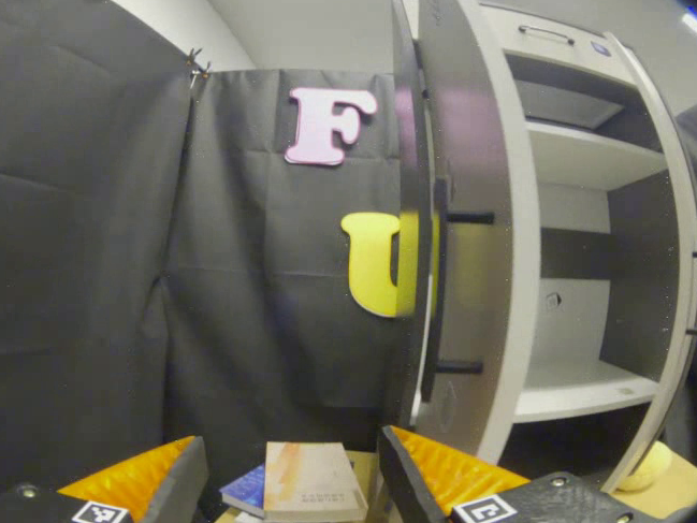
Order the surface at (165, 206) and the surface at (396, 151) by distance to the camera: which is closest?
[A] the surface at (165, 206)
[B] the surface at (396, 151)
[A] the surface at (165, 206)

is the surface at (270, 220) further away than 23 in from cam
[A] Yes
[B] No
[A] Yes

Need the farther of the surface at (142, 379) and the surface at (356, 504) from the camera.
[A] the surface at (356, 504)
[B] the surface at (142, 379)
[B] the surface at (142, 379)

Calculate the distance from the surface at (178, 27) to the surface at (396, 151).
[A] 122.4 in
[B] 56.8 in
[B] 56.8 in

